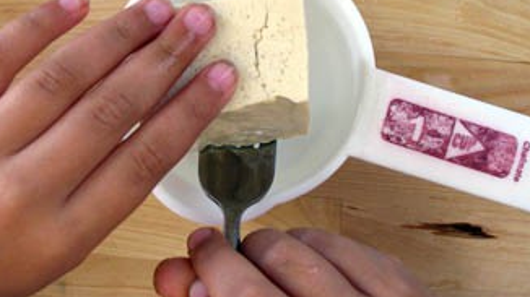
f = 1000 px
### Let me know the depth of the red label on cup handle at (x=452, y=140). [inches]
15.0 in.

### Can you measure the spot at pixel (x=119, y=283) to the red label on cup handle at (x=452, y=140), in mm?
152 mm.

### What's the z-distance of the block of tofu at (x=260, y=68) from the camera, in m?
0.351 m.

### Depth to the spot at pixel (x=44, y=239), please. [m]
0.339 m.

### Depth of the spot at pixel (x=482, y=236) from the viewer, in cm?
42.4 cm.

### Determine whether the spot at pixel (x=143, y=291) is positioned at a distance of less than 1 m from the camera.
Yes.

